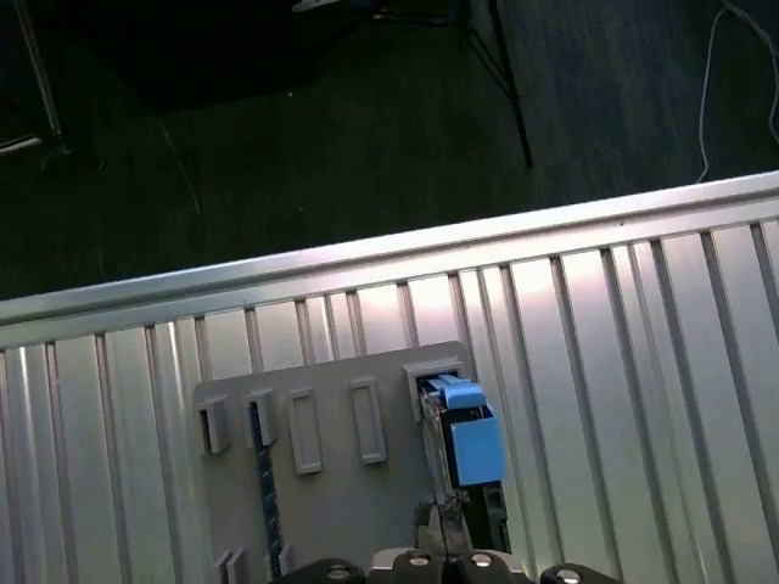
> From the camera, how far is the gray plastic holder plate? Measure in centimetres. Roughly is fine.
Approx. 35 cm
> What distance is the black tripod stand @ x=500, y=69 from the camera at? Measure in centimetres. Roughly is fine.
Approx. 112 cm
